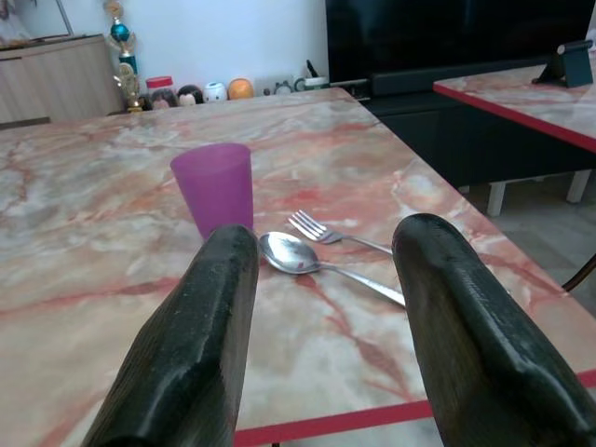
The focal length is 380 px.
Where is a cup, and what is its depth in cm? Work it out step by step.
Position in the image: (214, 176)
Edge pixels: (183, 197), (251, 182)
Apparent size = sqrt((251 - 183)**2 + (197 - 182)**2) = 70 px
Physical size ~ 6.4 cm
Depth = focal length * physical size / apparent size = 380 * 6.4 / 70 = 34.7 cm
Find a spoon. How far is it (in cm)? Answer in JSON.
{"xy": [284, 250], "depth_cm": 31.8}
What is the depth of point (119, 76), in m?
1.430
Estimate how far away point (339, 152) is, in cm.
56.5
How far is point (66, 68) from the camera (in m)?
1.134
